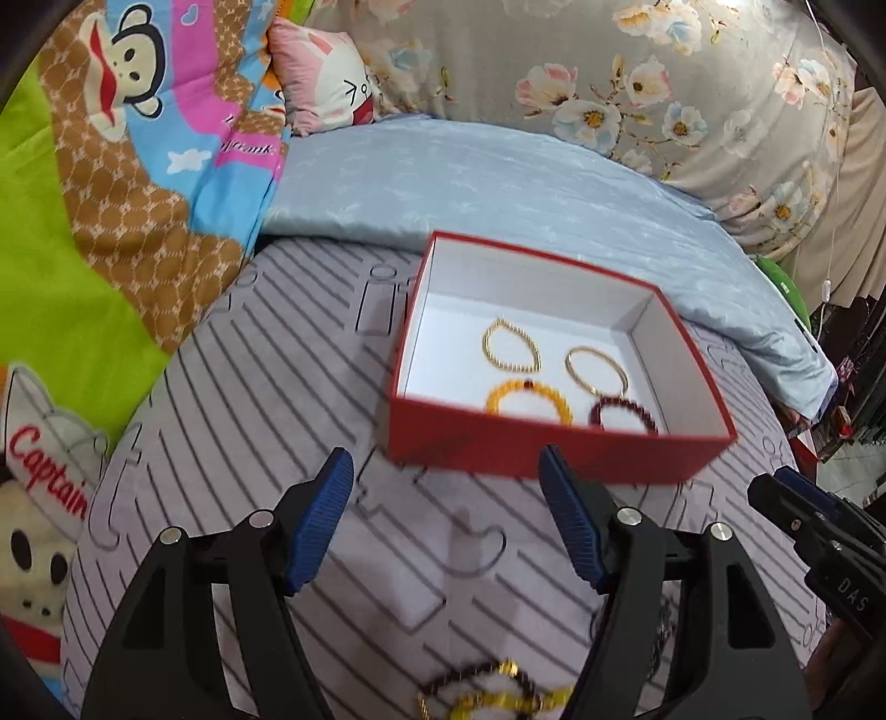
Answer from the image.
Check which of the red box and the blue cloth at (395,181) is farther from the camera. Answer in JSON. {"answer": "blue cloth"}
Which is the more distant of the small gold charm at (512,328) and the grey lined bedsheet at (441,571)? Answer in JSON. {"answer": "small gold charm"}
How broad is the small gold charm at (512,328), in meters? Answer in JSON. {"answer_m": 0.05}
